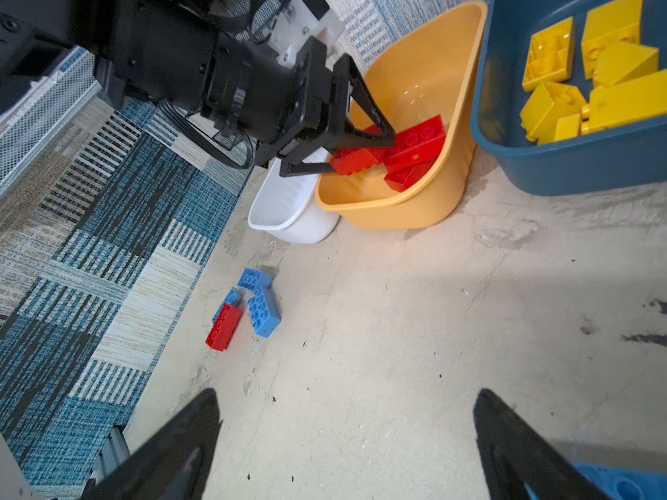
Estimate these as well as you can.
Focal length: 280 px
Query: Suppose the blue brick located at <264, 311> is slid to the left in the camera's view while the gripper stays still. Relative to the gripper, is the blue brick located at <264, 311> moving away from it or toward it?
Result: away from it
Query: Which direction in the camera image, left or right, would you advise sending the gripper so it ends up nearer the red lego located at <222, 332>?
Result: left
